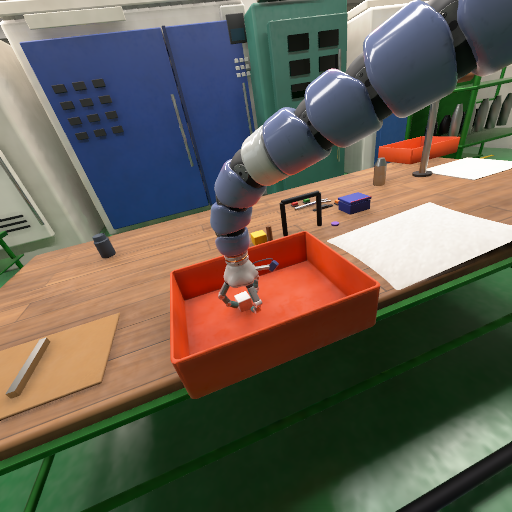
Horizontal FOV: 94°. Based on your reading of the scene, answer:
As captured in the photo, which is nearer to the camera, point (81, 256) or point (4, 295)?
point (4, 295)

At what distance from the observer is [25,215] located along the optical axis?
296.2 centimetres

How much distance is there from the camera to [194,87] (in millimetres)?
3266

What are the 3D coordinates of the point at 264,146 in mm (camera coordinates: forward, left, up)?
(379, -14, 174)

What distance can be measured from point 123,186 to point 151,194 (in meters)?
0.39

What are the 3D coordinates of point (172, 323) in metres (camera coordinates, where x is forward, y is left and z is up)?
(0.544, 0.191, -0.154)

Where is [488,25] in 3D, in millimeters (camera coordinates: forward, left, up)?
(212, -207, 205)

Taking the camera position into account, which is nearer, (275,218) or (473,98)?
(275,218)

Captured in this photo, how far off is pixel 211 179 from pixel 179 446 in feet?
11.45

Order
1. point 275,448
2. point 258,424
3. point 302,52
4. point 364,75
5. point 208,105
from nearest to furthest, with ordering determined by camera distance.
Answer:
point 364,75 < point 275,448 < point 258,424 < point 302,52 < point 208,105

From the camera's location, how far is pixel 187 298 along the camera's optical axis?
80.6cm

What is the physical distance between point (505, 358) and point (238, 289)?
1.48 metres

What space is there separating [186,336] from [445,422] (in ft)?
3.97

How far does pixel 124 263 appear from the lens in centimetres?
115.0

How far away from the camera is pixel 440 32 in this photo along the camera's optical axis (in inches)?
8.97

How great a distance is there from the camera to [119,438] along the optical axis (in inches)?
47.70

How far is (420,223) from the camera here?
0.94 metres

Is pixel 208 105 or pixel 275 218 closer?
pixel 275 218

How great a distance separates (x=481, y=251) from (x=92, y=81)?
13.241ft

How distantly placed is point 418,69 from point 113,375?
0.81 metres

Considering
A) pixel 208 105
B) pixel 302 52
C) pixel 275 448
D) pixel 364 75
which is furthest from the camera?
pixel 208 105

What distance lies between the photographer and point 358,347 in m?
1.43

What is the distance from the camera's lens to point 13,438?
1.672 ft
